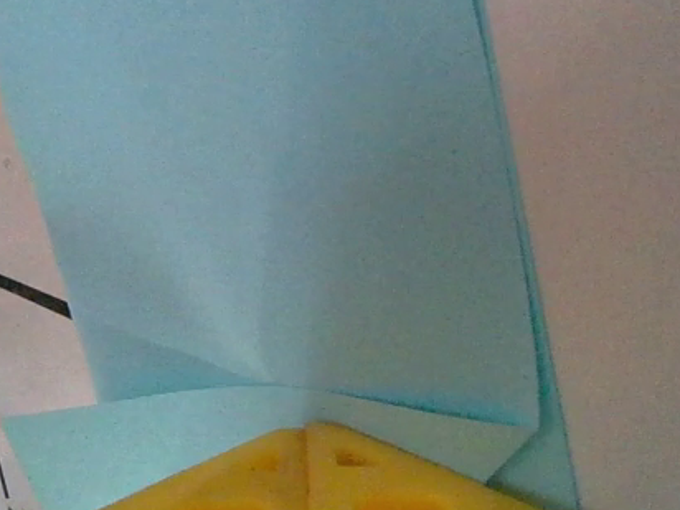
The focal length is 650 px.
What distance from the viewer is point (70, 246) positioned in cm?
12.6

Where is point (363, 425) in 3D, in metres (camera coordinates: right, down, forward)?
(0.003, 0.022, 0.086)

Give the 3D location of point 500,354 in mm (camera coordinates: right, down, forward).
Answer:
(17, 10, 70)

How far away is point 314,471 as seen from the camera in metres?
0.077

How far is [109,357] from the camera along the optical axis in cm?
12.8

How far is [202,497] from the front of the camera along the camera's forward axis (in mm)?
71

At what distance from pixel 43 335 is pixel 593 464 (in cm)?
12.5

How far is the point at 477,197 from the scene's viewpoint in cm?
6.6

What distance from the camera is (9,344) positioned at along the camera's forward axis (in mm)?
165

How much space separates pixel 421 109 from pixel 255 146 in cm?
2.6

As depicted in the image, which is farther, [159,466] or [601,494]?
[159,466]

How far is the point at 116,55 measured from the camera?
0.314 feet

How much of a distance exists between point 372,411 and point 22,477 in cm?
15.4

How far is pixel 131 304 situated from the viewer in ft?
0.382

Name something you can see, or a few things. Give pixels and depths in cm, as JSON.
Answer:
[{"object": "sheet", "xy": [245, 116], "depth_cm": 8.3}]

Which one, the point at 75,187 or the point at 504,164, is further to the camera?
the point at 75,187

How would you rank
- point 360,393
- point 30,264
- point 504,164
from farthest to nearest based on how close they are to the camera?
point 30,264
point 360,393
point 504,164

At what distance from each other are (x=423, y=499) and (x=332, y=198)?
0.035 m
